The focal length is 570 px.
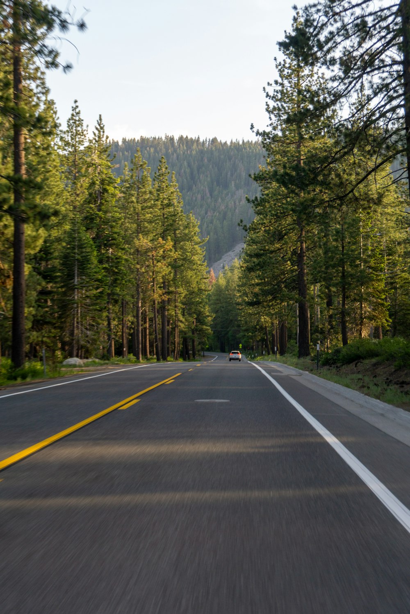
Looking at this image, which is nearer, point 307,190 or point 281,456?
point 281,456

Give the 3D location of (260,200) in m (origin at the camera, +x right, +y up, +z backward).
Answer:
(3.66, 7.08, -37.94)

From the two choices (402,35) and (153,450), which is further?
(402,35)

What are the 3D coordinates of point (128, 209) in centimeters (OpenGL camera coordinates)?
(-748, 961, -5625)

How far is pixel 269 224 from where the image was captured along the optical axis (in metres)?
37.2

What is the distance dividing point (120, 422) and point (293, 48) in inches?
487

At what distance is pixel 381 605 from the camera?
3.21 m

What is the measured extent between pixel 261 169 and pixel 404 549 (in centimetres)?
3574

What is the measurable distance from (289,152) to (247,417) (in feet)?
93.4

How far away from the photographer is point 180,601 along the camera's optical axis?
3.23 meters

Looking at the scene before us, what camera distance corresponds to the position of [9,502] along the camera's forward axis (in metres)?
5.11

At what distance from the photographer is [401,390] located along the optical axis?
1380 centimetres

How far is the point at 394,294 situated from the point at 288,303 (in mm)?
22371

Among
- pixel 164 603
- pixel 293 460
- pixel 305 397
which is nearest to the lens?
pixel 164 603

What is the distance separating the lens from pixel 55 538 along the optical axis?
423cm

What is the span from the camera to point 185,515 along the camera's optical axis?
188 inches

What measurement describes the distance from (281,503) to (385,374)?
537 inches

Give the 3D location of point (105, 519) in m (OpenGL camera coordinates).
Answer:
(-0.81, -1.73, -4.67)

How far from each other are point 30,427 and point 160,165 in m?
56.4

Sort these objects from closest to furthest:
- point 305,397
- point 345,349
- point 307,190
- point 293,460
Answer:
point 293,460 < point 305,397 < point 307,190 < point 345,349

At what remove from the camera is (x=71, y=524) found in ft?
14.9

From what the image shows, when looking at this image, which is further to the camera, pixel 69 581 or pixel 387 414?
pixel 387 414

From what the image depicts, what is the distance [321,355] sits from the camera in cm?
2884
